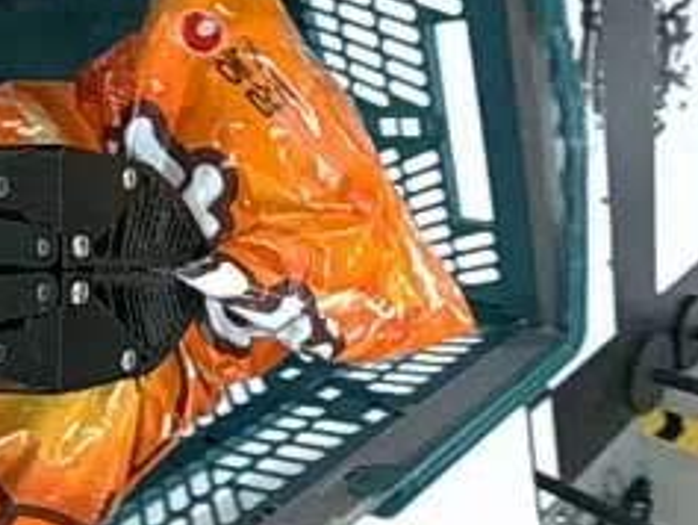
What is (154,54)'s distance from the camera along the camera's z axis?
9.14 inches

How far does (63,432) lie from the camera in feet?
0.720

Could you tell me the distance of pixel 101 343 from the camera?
0.635 feet

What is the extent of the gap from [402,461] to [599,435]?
2.293 m

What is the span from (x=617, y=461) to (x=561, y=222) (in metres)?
2.417

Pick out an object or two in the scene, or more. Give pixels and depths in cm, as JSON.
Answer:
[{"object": "orange bag", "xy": [290, 140], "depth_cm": 24.8}]

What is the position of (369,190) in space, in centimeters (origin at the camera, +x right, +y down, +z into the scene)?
(0.9, -3.0, 26.3)

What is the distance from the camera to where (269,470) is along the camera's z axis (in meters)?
0.317

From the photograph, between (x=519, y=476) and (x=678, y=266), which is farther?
(x=678, y=266)

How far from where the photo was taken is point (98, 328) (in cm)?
19.2

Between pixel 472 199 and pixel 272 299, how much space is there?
16.1 cm

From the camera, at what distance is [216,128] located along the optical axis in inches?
9.42

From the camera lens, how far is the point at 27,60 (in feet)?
1.046

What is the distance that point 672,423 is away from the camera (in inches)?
95.71

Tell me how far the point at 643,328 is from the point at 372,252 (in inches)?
95.93

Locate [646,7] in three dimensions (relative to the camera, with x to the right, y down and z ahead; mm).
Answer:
(975, -837, 2010)

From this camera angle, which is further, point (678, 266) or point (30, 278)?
point (678, 266)

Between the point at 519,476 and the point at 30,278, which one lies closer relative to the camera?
the point at 30,278
